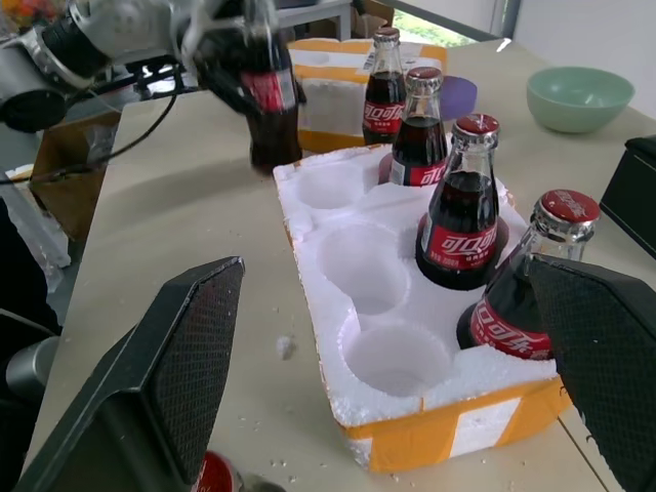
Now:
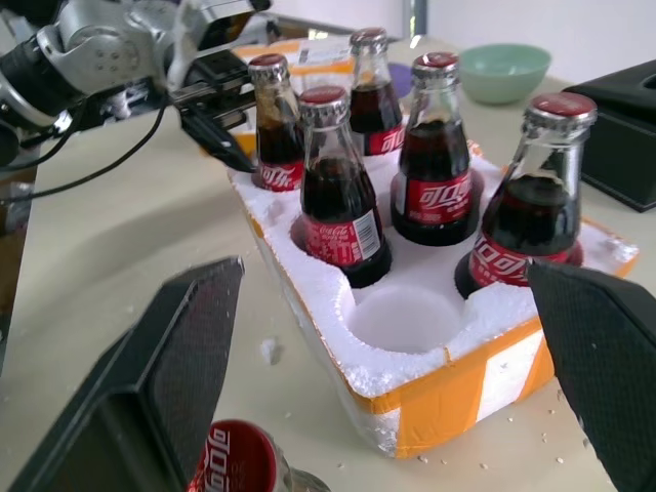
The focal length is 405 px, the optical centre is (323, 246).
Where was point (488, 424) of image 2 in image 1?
[461, 461]
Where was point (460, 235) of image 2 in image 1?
[476, 282]
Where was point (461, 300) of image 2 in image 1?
[456, 350]
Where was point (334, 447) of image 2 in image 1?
[321, 447]
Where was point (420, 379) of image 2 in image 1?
[393, 420]
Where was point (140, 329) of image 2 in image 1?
on the gripper
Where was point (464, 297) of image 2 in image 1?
[459, 348]
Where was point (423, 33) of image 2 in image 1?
[511, 37]
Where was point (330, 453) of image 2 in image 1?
[316, 452]
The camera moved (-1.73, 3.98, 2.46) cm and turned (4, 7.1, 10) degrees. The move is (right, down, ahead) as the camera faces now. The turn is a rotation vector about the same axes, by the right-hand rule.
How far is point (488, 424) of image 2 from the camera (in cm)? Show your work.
In image 1: (461, 461)
Lens distortion: small
With the camera's turn undone = (461, 461) rotated by (-4, -7.1, -10) degrees = (448, 466)
Shift in y = 466 - 424 = 42 px
Pixels from centre = 466 - 246 = 220 px
Depth = (focal length * move down - pixels from centre * move ahead) / shift = (405 * 3.98 - 220 * 2.46) / 42 = (1611.9 - 541.2) / 42 = 1070.7 / 42 = 25.5 cm
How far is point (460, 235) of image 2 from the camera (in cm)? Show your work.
In image 1: (476, 282)
Lens distortion: small
With the camera's turn undone = (476, 282) rotated by (-4, -7.1, -10) degrees = (428, 287)
Shift in y = 287 - 235 = 52 px
Pixels from centre = 287 - 246 = 41 px
Depth = (focal length * move down - pixels from centre * move ahead) / shift = (405 * 3.98 - 41 * 2.46) / 52 = (1611.9 - 100.86) / 52 = 1511.04 / 52 = 29.1 cm
